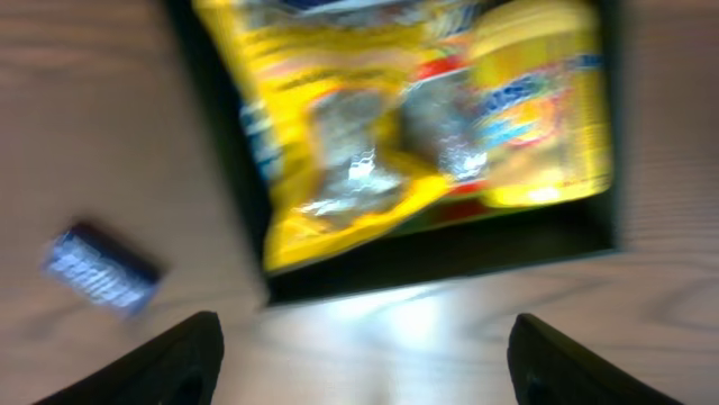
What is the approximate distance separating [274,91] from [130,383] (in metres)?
0.136

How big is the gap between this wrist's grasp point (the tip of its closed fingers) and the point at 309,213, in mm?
105

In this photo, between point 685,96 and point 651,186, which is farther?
point 651,186

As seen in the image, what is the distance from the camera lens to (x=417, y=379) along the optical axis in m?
0.323

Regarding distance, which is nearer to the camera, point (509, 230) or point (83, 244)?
point (509, 230)

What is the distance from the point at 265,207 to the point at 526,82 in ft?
0.501

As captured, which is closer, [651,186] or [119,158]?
[651,186]

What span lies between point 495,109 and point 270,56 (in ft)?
0.345

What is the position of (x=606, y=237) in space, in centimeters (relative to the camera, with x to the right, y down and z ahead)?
(12.6, 1.8, 18.7)

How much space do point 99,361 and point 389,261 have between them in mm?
317

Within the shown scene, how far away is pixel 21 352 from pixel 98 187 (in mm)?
209

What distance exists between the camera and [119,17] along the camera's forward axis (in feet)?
0.763

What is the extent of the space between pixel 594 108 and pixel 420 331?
0.213 m

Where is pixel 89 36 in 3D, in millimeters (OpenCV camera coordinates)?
(-180, -110, 238)

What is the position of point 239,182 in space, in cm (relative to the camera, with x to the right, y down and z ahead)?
(-7.1, -1.2, 21.0)

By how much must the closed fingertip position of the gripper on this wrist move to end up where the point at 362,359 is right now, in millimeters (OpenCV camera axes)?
(1, 103, 224)

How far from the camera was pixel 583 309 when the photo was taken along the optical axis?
0.934ft

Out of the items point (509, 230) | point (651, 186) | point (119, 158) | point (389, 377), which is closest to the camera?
point (509, 230)

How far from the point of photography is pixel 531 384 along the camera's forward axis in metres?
0.082

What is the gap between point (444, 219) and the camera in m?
0.230

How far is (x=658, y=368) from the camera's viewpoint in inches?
11.81

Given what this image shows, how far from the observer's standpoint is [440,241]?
0.724 ft

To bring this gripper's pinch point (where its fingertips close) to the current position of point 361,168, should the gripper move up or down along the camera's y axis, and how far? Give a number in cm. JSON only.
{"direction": "up", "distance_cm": 5.2}

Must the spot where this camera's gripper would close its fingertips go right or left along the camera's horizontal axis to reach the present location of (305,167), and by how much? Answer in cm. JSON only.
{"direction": "left", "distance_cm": 2.9}

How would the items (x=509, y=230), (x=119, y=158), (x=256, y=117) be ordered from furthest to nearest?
(x=119, y=158) → (x=509, y=230) → (x=256, y=117)

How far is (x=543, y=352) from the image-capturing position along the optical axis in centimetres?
7.6

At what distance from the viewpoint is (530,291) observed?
28.2cm
